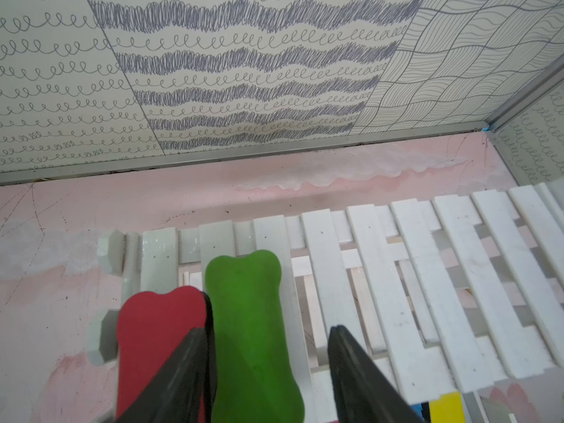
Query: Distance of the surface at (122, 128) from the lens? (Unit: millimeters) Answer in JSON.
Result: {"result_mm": 397}
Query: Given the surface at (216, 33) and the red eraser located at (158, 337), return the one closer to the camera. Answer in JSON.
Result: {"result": "red eraser located at (158, 337)"}
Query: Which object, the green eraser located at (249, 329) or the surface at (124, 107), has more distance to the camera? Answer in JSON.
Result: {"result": "surface at (124, 107)"}
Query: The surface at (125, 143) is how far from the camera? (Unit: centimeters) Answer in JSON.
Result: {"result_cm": 43}
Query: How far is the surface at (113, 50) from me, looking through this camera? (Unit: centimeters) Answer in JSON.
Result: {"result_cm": 29}
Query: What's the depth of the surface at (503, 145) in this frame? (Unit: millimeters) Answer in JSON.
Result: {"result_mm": 641}
